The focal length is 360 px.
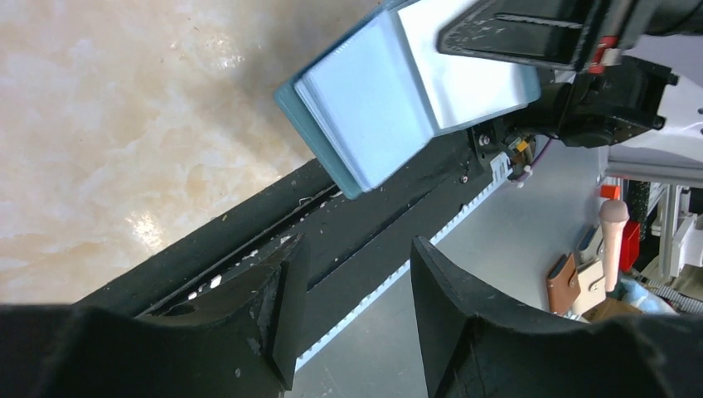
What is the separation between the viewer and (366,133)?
226 mm

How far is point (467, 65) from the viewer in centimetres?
22.8

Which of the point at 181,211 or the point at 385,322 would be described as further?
the point at 385,322

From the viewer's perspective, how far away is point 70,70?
198 mm

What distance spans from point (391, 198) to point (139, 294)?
23.2cm

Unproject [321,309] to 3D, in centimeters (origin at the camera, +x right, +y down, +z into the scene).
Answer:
(-3.4, 10.3, 33.4)

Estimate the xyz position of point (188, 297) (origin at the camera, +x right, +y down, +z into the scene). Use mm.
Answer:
(-124, 72, 263)

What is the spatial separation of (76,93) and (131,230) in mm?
87

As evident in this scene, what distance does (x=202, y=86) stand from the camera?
242 mm

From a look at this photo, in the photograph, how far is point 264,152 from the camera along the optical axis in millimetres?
277

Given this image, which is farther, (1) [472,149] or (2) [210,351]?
(1) [472,149]

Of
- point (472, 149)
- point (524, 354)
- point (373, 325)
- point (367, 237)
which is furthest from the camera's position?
point (472, 149)

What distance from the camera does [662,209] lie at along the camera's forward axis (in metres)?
1.091

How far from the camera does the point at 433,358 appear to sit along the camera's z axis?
99mm

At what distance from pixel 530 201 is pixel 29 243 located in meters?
0.571

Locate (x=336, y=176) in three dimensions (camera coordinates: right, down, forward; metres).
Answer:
(-0.014, -0.015, 0.236)

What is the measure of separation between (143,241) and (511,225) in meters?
0.466

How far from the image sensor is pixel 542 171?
553mm

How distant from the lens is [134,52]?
0.705 feet

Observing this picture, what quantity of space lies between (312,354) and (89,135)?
0.253 m

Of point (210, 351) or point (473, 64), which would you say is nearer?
point (210, 351)

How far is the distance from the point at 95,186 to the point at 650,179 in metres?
0.840

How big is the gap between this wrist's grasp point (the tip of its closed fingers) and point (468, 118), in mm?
143

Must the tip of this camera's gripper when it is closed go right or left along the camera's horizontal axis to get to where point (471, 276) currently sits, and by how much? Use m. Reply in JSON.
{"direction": "right", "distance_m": 0.031}

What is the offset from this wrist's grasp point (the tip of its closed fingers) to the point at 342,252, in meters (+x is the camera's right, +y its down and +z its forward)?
(-0.014, 0.031, 0.193)

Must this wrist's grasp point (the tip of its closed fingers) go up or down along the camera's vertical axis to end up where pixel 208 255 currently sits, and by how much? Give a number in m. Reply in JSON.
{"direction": "down", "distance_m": 0.024}

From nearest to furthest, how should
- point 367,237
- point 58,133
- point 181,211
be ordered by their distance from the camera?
point 58,133 < point 181,211 < point 367,237
